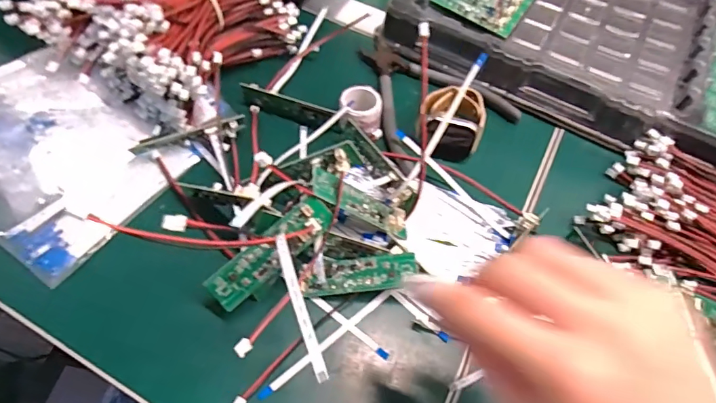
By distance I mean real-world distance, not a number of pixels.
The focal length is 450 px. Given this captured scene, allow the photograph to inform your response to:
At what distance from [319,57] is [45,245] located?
0.25 meters

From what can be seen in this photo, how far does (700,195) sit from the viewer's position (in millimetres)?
315

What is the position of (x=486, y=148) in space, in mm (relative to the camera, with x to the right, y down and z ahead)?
(124, -51, 432)

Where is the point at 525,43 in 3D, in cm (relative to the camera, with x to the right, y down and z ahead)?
(15.9, -15.0, 42.5)

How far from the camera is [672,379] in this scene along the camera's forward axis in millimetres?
141

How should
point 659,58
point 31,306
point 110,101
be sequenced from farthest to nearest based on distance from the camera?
point 659,58 > point 110,101 > point 31,306

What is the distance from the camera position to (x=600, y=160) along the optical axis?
37.6cm

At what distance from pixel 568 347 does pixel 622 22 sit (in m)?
0.44

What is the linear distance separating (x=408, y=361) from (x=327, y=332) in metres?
0.05

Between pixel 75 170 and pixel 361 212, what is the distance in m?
0.20

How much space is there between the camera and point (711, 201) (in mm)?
312

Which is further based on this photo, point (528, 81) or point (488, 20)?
point (488, 20)

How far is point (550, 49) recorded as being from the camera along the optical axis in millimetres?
424

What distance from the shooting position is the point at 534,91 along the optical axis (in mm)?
377

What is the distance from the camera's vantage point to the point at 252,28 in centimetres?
37.3

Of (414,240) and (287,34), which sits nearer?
(414,240)

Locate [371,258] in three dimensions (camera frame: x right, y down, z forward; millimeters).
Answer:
(8, 37, 285)

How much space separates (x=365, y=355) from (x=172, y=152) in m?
0.20

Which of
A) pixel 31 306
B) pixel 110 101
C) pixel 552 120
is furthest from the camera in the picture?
pixel 552 120

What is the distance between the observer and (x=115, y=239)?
0.30 meters

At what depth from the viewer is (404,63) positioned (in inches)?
15.69

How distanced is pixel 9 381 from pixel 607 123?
70.0 cm

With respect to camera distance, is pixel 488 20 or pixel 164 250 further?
pixel 488 20
